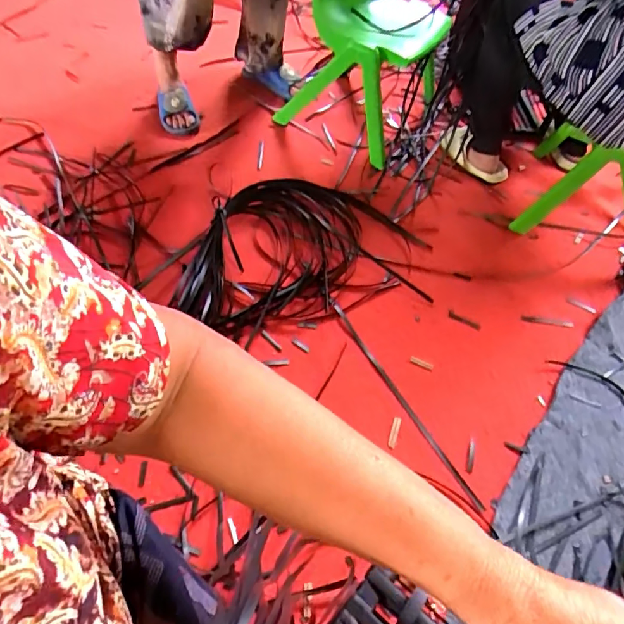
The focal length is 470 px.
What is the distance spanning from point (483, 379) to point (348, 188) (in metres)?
0.602

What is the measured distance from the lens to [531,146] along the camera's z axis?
1.306 metres

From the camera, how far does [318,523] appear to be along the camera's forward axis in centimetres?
26.7

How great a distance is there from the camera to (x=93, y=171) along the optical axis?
1113mm

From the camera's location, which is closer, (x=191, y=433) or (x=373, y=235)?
(x=191, y=433)

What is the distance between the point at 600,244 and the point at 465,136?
17.01 inches

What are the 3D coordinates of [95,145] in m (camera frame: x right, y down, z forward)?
(-0.555, -0.427, 1.199)

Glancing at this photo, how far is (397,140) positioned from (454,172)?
183mm

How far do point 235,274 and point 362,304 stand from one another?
274 mm

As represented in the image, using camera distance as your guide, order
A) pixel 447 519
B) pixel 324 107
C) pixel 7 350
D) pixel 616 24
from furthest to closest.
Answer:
pixel 324 107 → pixel 616 24 → pixel 447 519 → pixel 7 350

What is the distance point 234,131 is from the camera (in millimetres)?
1218

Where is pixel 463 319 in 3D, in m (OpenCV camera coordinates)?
(0.310, 0.015, 0.957)

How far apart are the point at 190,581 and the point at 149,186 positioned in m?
0.939

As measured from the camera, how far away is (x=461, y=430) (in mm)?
823

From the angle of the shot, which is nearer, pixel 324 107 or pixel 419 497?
pixel 419 497

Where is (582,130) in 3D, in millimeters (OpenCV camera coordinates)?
(535, -360, 926)

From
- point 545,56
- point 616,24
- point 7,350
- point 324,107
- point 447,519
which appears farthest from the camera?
point 324,107

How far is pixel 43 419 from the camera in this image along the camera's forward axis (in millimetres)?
201

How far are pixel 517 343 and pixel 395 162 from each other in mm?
588

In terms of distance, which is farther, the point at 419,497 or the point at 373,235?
the point at 373,235

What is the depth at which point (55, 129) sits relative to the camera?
49.32 inches

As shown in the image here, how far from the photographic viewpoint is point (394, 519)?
0.815 feet

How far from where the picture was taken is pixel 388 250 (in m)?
1.039
